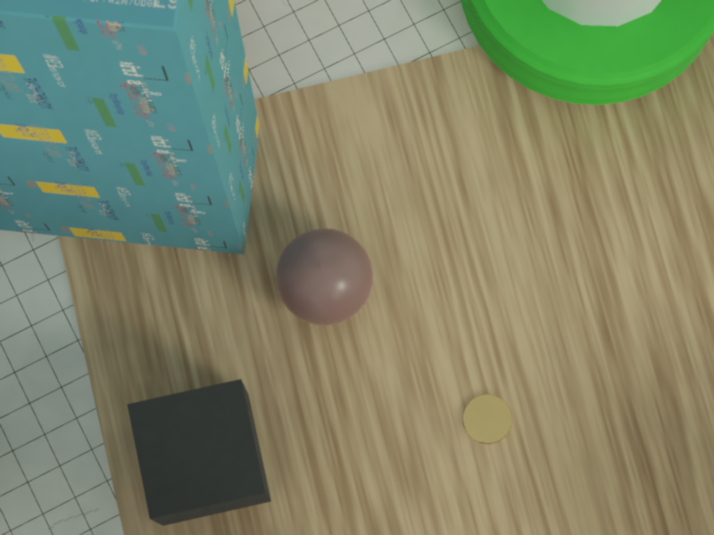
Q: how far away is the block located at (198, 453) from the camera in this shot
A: Around 65.7 centimeters.
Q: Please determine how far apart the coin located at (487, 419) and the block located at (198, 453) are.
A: Around 12.4 centimeters, point to point.
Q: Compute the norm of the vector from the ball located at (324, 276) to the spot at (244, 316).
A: Around 5.3 centimeters.
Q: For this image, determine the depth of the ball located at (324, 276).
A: I'd estimate 67.7 centimeters.
